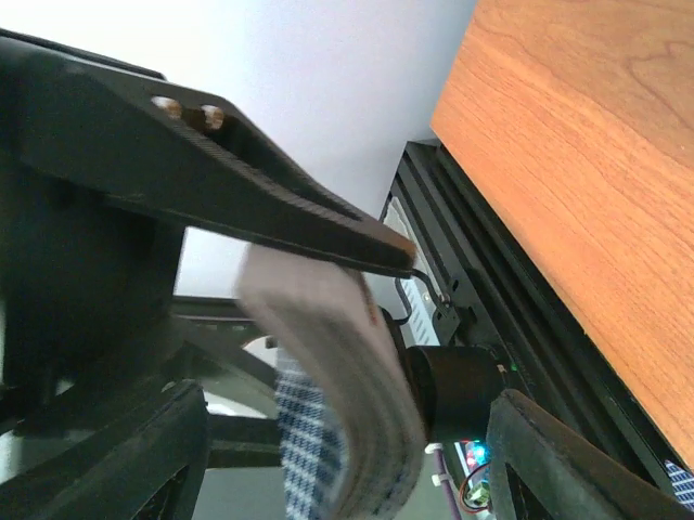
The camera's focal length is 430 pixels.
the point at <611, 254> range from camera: 22 centimetres
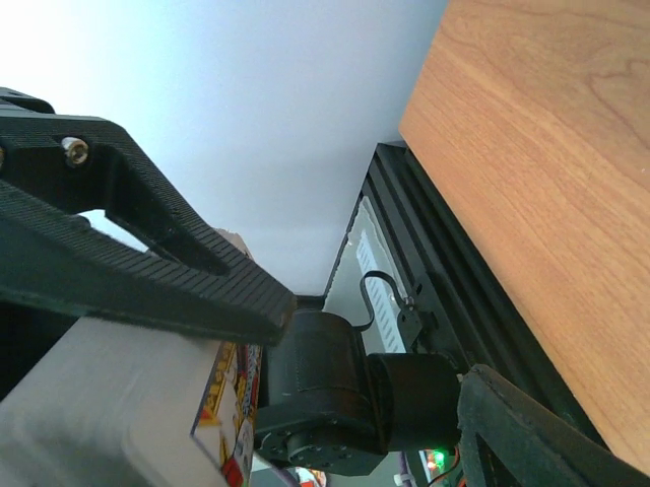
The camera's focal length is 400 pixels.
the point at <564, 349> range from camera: 20 centimetres
